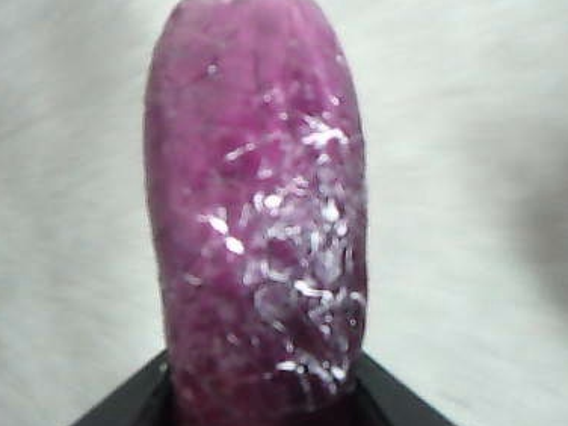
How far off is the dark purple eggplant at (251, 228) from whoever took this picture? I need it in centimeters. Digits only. 9.2
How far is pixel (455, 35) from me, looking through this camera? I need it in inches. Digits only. 12.3
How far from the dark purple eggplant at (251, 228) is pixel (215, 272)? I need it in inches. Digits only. 0.3
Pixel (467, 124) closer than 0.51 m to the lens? yes
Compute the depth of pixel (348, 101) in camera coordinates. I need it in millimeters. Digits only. 99
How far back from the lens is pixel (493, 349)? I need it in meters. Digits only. 0.293
